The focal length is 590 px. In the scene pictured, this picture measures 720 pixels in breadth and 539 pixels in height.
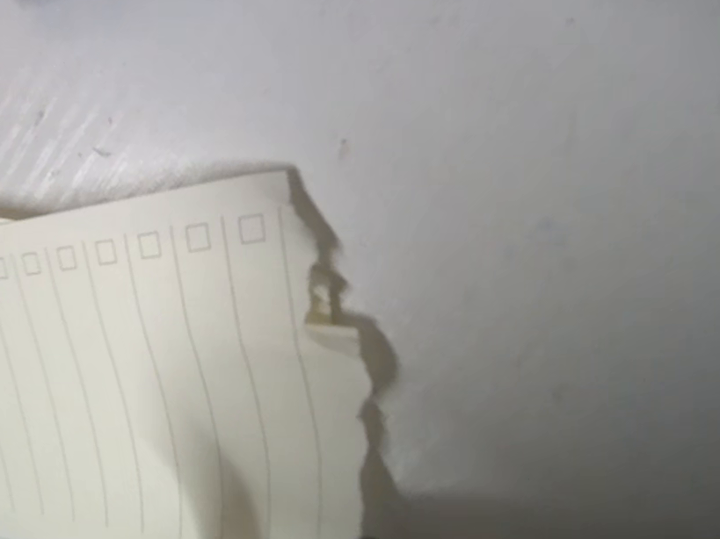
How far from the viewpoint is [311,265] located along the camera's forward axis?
0.337 feet

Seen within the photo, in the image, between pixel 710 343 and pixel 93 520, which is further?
pixel 93 520

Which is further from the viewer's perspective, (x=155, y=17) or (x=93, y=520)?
(x=93, y=520)

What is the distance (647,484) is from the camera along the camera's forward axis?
0.320ft

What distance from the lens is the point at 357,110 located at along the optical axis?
0.10m

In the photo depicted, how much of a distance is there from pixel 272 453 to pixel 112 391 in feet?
0.12

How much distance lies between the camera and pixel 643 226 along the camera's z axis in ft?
0.30

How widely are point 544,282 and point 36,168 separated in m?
0.10

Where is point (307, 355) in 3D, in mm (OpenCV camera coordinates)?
(-10, 14, 105)

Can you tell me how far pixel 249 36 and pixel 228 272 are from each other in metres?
0.04

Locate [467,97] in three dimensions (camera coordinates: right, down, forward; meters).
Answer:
(0.014, -0.024, 0.093)

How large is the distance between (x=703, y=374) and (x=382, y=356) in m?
0.04

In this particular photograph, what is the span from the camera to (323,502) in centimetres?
10.9

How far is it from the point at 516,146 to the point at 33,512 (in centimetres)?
12.3

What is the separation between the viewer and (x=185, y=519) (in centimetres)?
11.6

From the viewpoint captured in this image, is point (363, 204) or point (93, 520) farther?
point (93, 520)

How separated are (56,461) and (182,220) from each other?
2.45 inches

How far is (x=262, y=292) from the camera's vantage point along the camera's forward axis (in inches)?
4.15

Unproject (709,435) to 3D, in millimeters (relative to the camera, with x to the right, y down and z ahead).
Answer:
(44, 21, 95)

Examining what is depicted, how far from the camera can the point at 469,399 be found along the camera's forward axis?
101 millimetres

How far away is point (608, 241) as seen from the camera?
0.306ft
